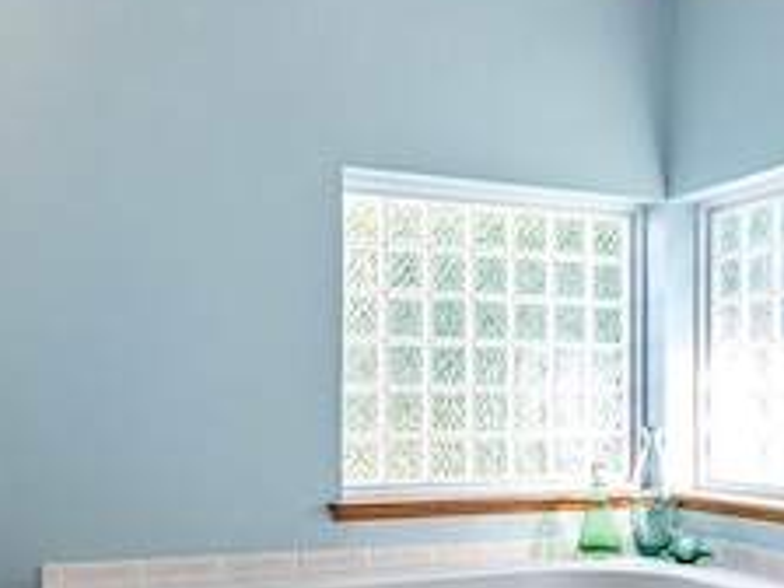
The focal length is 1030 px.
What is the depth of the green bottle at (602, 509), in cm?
318.8
